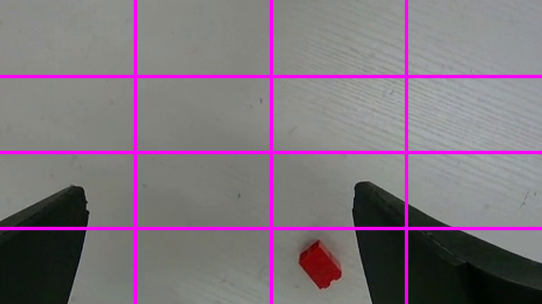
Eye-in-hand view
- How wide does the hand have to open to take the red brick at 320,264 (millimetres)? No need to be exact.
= 24
